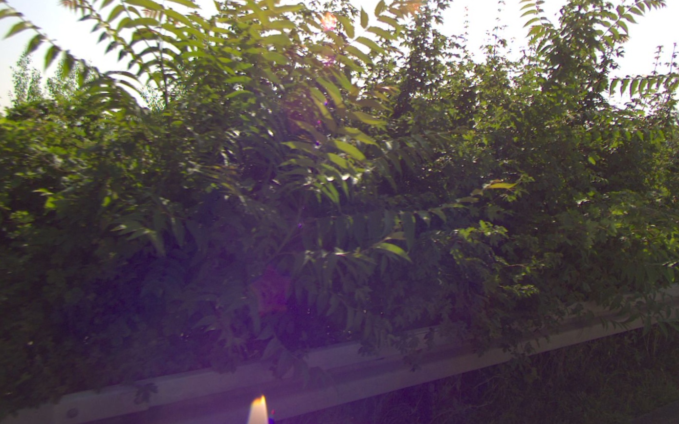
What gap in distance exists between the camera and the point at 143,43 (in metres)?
1.87

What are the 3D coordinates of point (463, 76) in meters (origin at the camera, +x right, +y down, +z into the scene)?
(0.73, -0.77, 2.86)

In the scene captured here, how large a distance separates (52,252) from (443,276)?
1701mm

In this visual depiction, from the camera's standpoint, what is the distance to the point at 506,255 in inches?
88.5

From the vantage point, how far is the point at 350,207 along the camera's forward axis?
1.77m

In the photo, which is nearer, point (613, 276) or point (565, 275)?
point (565, 275)

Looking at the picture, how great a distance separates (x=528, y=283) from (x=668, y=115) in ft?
7.40

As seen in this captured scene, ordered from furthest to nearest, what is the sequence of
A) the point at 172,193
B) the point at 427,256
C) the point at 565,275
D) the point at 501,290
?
the point at 565,275
the point at 501,290
the point at 427,256
the point at 172,193

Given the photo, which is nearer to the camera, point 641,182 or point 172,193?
point 172,193

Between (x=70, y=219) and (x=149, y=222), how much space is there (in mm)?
466

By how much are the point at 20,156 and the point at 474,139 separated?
7.21 feet

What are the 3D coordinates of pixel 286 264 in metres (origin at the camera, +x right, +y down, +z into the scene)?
(-0.25, 0.23, 2.26)

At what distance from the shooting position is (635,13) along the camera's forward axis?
2842 millimetres

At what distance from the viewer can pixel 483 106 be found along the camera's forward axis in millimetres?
3180

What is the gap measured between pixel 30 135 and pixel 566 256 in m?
2.90

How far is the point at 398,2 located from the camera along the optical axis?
233 centimetres

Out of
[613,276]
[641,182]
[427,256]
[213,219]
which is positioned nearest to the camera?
[427,256]

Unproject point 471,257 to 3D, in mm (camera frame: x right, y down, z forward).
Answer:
(599, 195, 2258)

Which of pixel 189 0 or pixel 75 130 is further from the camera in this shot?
pixel 75 130

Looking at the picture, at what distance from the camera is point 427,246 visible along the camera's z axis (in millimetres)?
1972

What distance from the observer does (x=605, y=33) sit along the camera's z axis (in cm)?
300

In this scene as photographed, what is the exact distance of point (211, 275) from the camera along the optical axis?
6.00ft

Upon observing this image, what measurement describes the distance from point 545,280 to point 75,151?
2.48 metres
